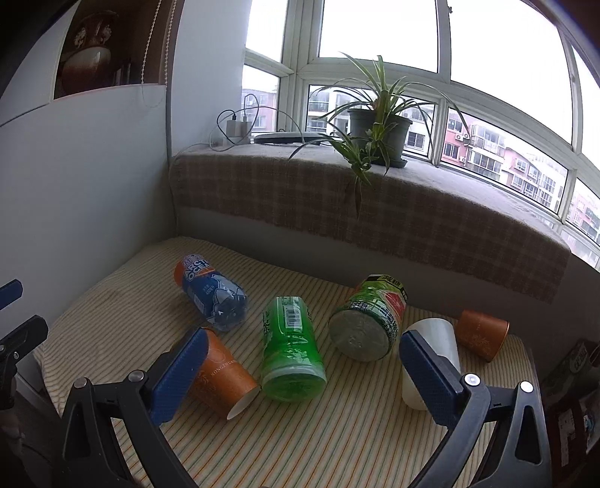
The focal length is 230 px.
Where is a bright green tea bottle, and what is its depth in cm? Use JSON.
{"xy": [291, 349], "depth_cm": 21.6}
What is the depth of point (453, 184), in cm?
37.7
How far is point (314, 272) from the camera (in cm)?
46.9
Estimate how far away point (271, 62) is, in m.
0.665
